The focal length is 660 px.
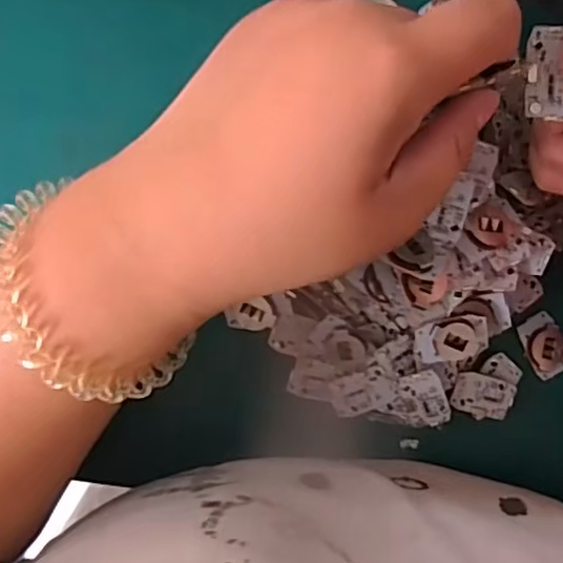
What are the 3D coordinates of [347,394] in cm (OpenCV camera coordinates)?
(3.1, 5.0, 28.2)

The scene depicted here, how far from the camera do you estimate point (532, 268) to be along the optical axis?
0.26m

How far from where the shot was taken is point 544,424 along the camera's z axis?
0.29 meters

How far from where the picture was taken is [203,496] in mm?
236

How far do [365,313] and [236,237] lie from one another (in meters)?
0.11

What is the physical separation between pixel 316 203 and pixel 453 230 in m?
0.09

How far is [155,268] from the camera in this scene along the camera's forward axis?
7.36 inches

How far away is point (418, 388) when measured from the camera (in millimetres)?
272

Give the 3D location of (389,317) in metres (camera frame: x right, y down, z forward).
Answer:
(0.049, 0.016, 0.277)

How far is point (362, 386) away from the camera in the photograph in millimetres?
281

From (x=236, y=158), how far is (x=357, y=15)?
0.05 meters

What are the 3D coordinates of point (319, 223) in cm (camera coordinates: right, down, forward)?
(1.2, -1.5, 17.8)

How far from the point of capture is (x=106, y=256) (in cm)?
18.9

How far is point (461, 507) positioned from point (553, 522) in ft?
0.12

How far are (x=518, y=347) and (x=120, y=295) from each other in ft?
0.60

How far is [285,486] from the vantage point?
248 mm

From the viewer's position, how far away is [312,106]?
174 millimetres
